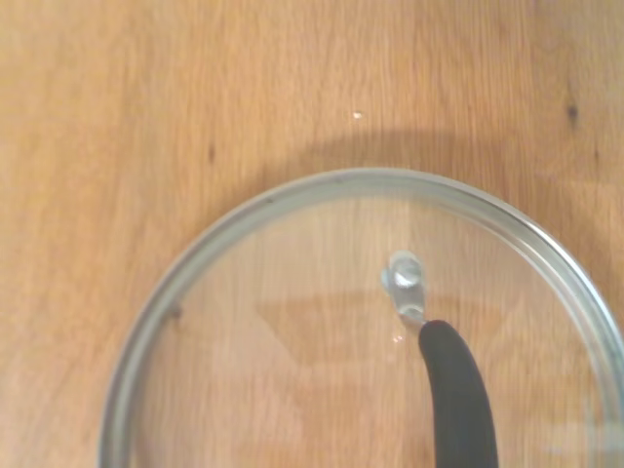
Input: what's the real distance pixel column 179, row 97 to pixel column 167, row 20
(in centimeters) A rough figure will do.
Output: 3 cm
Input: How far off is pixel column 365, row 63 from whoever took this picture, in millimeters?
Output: 219 mm
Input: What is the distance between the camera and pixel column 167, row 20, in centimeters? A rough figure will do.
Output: 21 cm
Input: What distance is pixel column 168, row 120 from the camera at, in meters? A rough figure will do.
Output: 0.20 m
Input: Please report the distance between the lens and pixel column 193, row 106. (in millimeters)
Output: 204 mm
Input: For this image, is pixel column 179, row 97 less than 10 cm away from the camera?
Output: no
